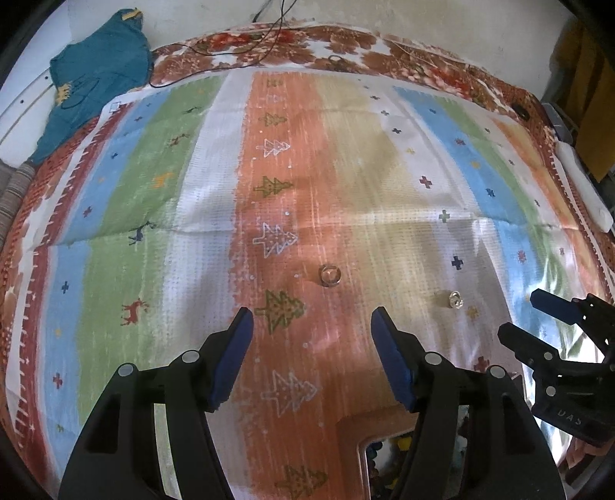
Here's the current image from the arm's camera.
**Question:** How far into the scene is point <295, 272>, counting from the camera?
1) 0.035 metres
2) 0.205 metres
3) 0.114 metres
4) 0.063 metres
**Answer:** 2)

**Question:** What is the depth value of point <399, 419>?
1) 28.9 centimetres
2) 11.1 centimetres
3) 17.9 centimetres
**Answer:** 2)

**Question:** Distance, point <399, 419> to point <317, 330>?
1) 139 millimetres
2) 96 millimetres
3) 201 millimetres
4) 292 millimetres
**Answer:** 2)

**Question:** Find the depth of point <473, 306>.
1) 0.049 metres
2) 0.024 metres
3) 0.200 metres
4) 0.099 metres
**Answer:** 3)

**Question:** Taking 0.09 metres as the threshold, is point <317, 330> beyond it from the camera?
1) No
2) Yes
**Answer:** 2)

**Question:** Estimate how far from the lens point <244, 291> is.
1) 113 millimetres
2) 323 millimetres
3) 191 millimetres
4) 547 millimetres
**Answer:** 3)

